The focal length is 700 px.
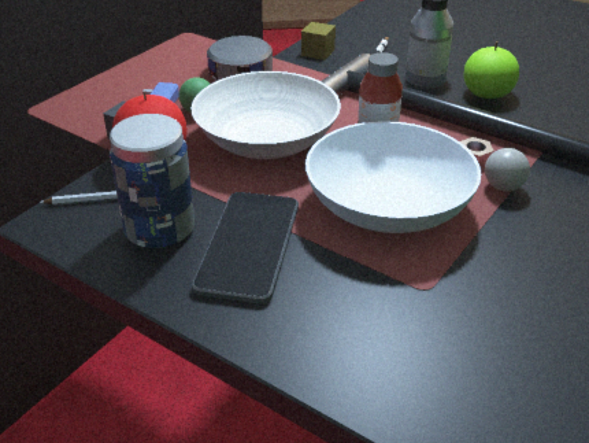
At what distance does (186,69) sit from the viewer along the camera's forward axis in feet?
3.066

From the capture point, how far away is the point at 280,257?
2.039 ft

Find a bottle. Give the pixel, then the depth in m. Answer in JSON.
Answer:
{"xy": [381, 91], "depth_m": 0.725}

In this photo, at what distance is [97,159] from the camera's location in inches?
48.92

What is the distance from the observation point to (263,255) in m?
0.622

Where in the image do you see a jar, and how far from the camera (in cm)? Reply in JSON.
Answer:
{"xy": [152, 180], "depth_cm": 59.1}

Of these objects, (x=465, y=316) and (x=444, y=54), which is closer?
(x=465, y=316)

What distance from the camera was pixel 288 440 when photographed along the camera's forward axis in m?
1.279

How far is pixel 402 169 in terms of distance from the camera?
728 millimetres

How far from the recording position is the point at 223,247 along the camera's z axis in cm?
63.1

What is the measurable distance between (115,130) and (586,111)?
55.7 cm

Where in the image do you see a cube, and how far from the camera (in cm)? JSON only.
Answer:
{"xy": [318, 40], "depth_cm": 94.2}

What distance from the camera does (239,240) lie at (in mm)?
639

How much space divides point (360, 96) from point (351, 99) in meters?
0.122

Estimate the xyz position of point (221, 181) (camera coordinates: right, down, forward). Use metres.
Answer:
(-0.076, -0.042, 0.727)

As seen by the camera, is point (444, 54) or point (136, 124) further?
point (444, 54)

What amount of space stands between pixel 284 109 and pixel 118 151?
0.934ft

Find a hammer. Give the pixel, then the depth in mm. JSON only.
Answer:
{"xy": [475, 118], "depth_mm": 787}

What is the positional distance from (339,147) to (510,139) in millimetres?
196

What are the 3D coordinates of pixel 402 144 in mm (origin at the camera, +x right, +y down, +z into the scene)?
(111, -80, 733)
